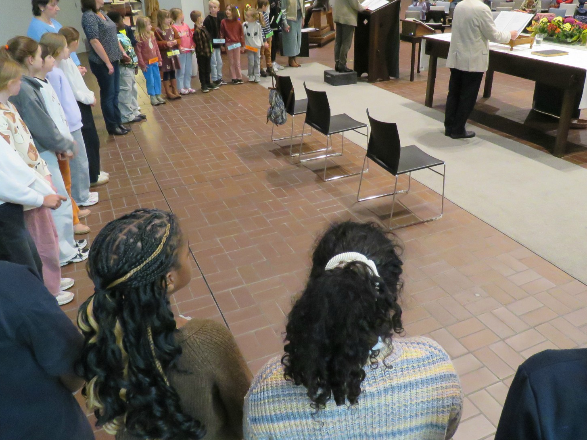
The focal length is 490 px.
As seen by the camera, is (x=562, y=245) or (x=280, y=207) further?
(x=280, y=207)

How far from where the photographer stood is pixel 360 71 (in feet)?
28.0

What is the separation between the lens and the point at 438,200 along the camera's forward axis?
4383 millimetres

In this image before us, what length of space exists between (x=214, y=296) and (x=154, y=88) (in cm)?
509

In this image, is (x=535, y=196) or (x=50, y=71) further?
(x=535, y=196)

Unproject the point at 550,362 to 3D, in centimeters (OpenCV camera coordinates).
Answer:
(45, 25, 87)

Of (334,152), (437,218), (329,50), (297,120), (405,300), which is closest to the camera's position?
(405,300)

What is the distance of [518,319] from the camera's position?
2966mm

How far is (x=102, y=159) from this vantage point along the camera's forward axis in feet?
18.3

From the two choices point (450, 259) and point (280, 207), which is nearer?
point (450, 259)

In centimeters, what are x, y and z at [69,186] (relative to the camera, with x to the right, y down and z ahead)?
(-175, -27, 390)

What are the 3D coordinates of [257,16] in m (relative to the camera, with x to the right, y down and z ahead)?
(-0.61, -3.50, 8.33)

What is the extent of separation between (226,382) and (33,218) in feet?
7.17

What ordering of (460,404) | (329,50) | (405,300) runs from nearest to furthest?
1. (460,404)
2. (405,300)
3. (329,50)

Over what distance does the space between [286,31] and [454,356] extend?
7852mm

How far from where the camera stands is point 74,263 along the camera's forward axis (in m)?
3.73

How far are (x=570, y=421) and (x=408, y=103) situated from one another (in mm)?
6713

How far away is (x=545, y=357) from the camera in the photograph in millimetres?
877

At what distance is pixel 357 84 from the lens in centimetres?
820

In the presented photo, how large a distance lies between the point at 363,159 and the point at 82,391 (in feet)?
13.9

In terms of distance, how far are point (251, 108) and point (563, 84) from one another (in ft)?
13.5

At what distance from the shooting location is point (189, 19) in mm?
9150

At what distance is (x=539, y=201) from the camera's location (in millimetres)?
4280
